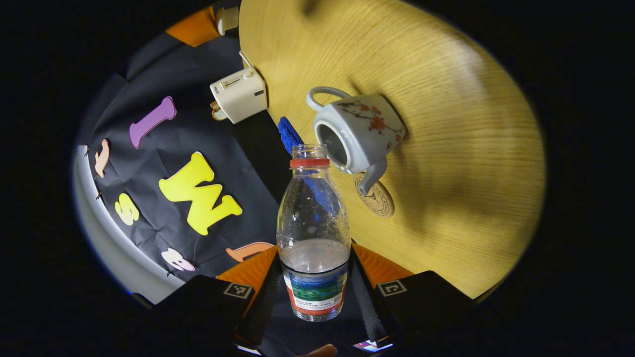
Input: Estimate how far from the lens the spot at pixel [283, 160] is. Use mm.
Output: 616 millimeters
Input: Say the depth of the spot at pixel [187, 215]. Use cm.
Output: 52.0 centimeters
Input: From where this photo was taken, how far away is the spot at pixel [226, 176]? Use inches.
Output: 21.6 inches
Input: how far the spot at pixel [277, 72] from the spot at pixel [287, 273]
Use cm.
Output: 39.6 centimeters
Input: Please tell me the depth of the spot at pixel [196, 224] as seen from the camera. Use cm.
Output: 54.2 centimeters
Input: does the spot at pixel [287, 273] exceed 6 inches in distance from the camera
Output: no
